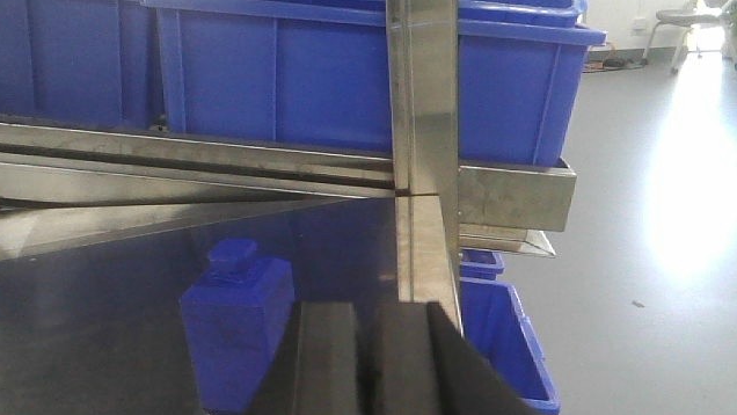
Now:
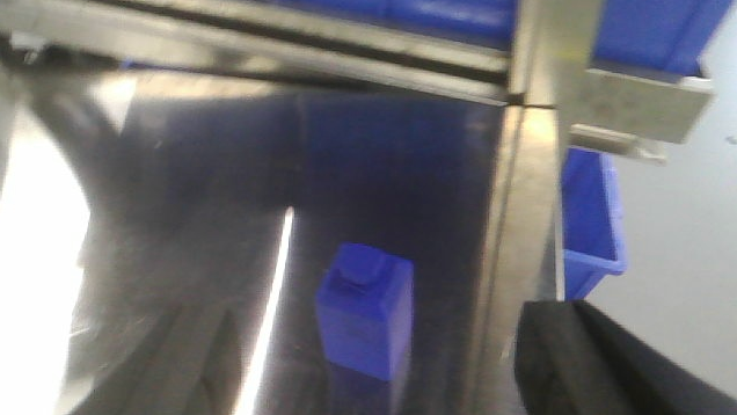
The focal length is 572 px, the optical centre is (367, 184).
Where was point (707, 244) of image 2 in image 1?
[646, 403]
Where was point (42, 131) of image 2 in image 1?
out of view
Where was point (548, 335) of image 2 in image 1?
on the gripper
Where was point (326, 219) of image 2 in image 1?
hidden
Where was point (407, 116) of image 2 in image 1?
[303, 219]
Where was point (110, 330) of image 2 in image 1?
out of view
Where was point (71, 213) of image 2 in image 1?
out of view
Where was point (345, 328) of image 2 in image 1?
[218, 328]
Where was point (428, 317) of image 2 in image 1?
hidden
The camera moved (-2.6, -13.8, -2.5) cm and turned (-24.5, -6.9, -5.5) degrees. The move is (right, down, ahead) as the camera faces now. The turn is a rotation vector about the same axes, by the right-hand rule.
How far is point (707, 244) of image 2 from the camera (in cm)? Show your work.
Match in image 1: (646, 403)
Lens distortion: small
Corrected for the turn = (646, 403) rotated by (24.5, 6.9, 5.5) degrees = (701, 182)
Parallax in y = 182 − 244 = -62 px
Pixels from centre = 182 − 184 = -2 px
Depth = (focal length × move down − pixels from centre × move ahead) ÷ parallax = (572 × (-13.8) − (-2) × (-2.5)) ÷ (-62) = (-7893.6 − 5) ÷ (-62) = -7898.6 ÷ (-62) = 127.4 cm
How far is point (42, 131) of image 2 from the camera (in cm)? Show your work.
Match in image 1: out of view, so can't triangulate
Estimated depth ≈ 54.6 cm
